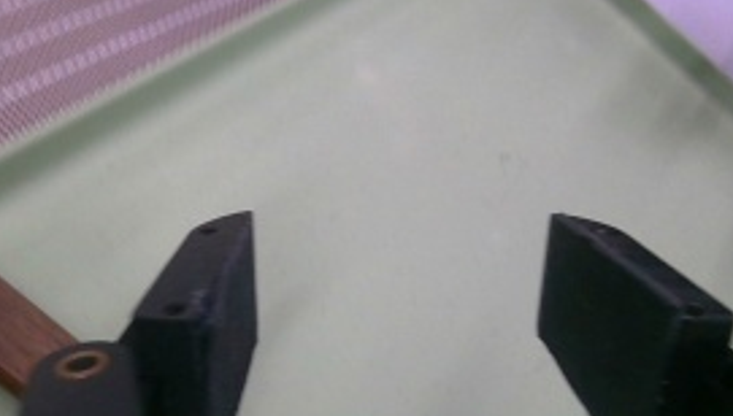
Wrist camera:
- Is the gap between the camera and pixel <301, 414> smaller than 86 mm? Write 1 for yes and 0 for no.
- 0
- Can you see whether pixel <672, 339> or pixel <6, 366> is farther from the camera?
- Pixel <6, 366>.
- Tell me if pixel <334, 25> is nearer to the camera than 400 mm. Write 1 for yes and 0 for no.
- 1
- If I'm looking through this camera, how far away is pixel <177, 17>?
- 192 mm.
